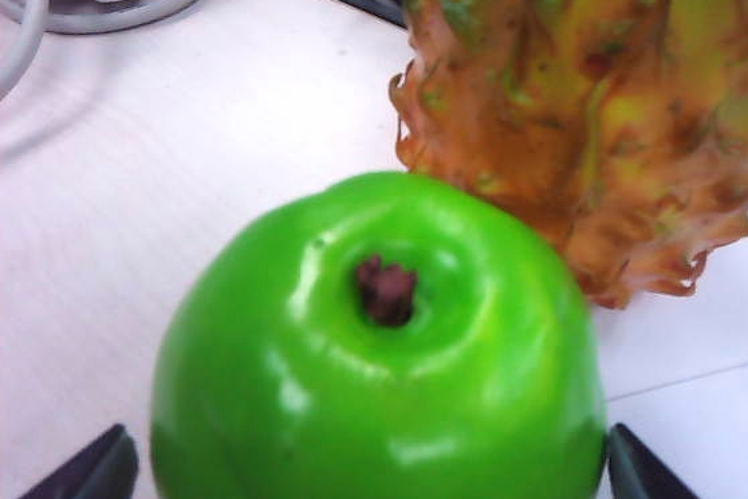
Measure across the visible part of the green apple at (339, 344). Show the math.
Actual size ≈ 6.5 cm
Opposite edges: (162, 344), (594, 344)
Apparent size = 594 - 162 = 432 px
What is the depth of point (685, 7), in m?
0.092
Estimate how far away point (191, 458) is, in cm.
8.0
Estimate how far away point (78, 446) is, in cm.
13.4
